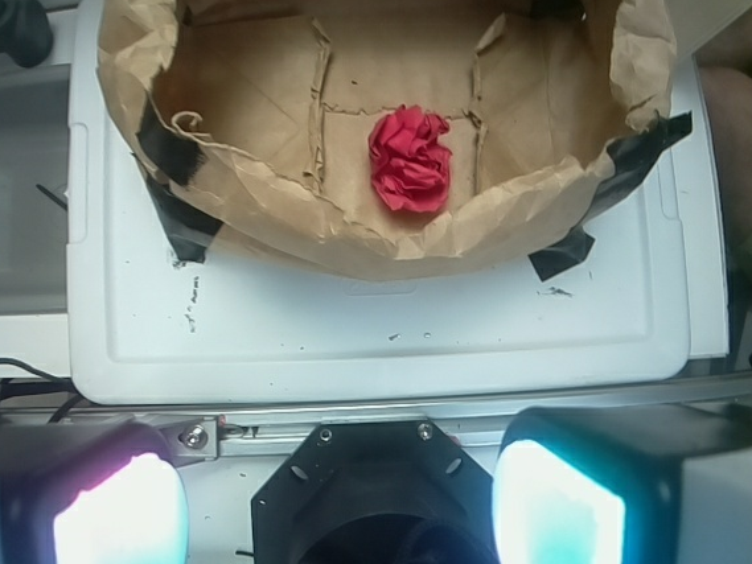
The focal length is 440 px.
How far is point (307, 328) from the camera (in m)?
0.284
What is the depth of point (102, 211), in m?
0.289
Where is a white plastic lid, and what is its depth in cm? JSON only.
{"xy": [381, 329], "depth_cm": 28.4}
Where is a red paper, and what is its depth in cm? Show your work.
Pixel: (409, 159)
Endpoints: (409, 107), (409, 213)
Span in pixels = 213 − 107 = 106 px
Real span ≈ 6.0 cm
Depth = focal length × real span / span in pixels = 440 × 6.0 / 106 = 24.9 cm
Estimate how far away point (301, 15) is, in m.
0.290
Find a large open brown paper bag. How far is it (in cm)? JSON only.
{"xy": [263, 204], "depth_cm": 16.9}
